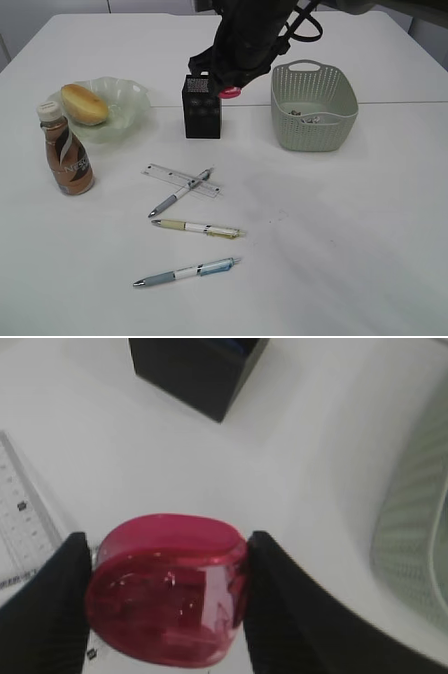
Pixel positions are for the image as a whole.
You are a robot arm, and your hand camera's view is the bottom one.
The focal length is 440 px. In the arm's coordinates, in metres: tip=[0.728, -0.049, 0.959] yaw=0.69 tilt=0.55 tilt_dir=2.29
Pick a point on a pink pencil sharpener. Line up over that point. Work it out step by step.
Pink pencil sharpener: at (169, 587)
Where the gripper would land: (165, 543)
Offset right in the image ≈ 0.001 m
Offset up in the image ≈ -0.008 m
Image right, in the arm's axes = (cos(yaw), sin(yaw)) = (cos(0.69), sin(0.69)) = (0.771, 0.637)
Image up, in the arm's axes = (-sin(yaw), cos(yaw)) = (-0.637, 0.771)
Move = offset right × image right + offset up × image up = 0.001 × (0.771, 0.637) + (-0.008) × (-0.637, 0.771) = (0.006, -0.006) m
Target = tip + move = (0.728, -0.049) + (0.006, -0.006) = (0.734, -0.055) m
Length of the move = √(0.006² + (-0.006)²) = 0.008 m
Already lined up (within 0.02 m)? 0.008 < 0.02, so yes
